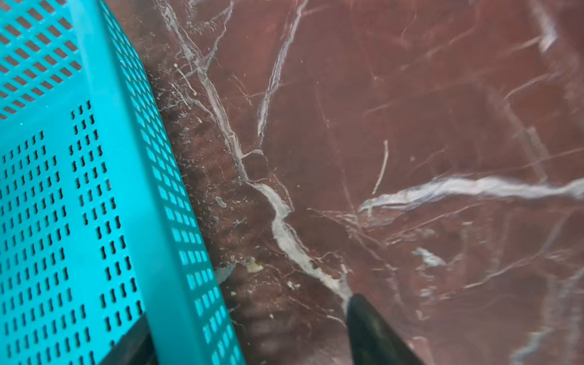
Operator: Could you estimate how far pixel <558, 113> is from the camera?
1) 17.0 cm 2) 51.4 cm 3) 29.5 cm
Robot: 1
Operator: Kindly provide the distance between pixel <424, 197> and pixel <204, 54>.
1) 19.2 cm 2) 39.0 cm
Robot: 1
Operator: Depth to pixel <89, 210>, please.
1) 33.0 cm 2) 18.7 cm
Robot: 2
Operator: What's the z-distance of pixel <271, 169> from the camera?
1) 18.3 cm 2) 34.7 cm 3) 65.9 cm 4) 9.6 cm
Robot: 1
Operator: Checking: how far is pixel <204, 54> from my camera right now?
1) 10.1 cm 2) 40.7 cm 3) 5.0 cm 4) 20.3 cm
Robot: 4
